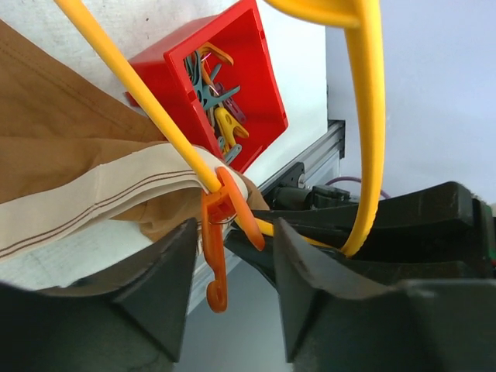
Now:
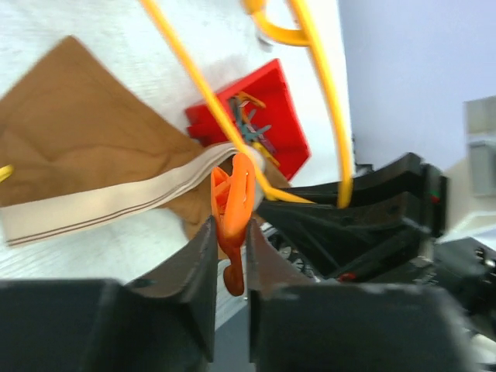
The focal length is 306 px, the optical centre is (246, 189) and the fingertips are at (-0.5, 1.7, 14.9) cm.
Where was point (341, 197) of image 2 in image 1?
[353, 237]
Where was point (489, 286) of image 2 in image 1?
out of view
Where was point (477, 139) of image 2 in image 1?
out of view
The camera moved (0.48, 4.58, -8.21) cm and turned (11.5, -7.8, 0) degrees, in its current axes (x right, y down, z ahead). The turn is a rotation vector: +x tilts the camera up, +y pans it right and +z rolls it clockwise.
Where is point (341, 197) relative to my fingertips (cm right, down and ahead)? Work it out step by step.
Same point in image 1: (353, 237)
Lens distortion: small
Corrected for the turn = (353, 237) rotated by (-11.5, 7.8, 0) degrees = (410, 308)
Parallax in y = 308 - 197 = 111 px
Pixels from centre = 308 - 189 = 119 px
Depth = (focal length × move down - pixels from centre × move ahead) / parallax = (306 × 4.58 - 119 × (-8.21)) / 111 = (1401.48 - (-976.99)) / 111 = 2378.47 / 111 = 21.4 cm
Right of the camera = (x - centre x) × depth / focal length = (341 - 246) × 21.4 / 306 = 6.6 cm
Down from the camera = (y - centre y) × depth / focal length = (197 - 189) × 21.4 / 306 = 0.6 cm
Offset = (right, down, depth) - fingertips = (6.6, 0.6, 21.4) - (-0.5, 1.7, 14.9) = (7.1, -1.1, 6.5) cm
Between the fingers? no
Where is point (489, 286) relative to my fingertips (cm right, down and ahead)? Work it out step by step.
Same point in image 1: out of view, so can't triangulate
Depth ≈ 18.7 cm
Right of the camera ≈ 15.1 cm
Down from the camera ≈ 6.0 cm
Offset = (right, down, depth) - fingertips = (15.1, 6.0, 18.7) - (-0.5, 1.7, 14.9) = (15.6, 4.3, 3.8) cm
Between the fingers? no
